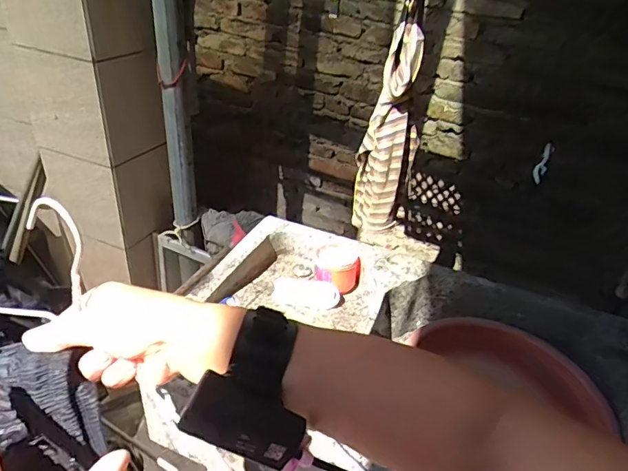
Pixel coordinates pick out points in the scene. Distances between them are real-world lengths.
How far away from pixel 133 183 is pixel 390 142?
87.9cm

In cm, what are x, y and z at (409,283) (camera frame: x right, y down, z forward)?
(21.9, 11.0, 103.4)

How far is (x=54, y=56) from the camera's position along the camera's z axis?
1259mm

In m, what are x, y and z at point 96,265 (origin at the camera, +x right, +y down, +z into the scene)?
(-0.817, 0.113, 1.695)

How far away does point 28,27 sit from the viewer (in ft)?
4.06

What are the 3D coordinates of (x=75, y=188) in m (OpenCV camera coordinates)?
(-0.795, -0.157, 1.502)

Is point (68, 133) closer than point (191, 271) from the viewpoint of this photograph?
Yes

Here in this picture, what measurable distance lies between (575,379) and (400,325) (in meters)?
0.39

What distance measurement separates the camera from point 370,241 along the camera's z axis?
6.746ft

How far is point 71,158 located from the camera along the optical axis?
1.45m

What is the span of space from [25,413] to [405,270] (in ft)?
2.85

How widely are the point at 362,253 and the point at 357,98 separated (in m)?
0.87

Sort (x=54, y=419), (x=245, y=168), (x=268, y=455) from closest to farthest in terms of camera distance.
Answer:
(x=268, y=455)
(x=54, y=419)
(x=245, y=168)

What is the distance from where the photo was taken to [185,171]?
4.767ft

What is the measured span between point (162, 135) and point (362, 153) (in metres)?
0.69

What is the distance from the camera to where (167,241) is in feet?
5.41

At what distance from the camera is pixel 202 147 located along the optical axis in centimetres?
207.9

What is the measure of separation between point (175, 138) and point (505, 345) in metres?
1.09

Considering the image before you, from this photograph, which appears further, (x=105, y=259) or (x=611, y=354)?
(x=105, y=259)

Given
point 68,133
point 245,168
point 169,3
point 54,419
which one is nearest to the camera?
point 54,419

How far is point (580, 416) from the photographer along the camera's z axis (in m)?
0.93

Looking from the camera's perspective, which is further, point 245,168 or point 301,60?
point 245,168

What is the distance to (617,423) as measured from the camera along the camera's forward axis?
0.88 metres
